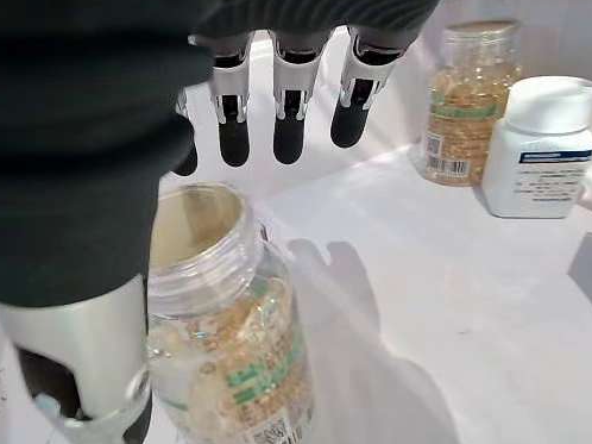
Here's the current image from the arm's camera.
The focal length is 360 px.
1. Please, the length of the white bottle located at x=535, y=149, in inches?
2.9
